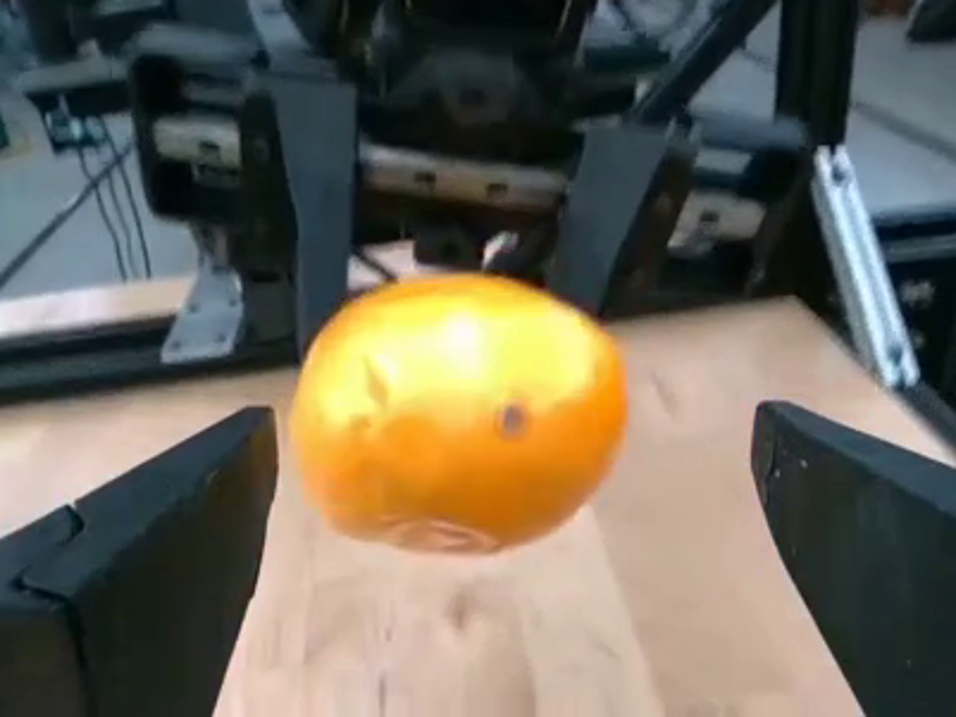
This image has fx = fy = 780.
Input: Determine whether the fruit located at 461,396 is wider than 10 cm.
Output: No.
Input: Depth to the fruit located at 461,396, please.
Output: 11.5 cm.
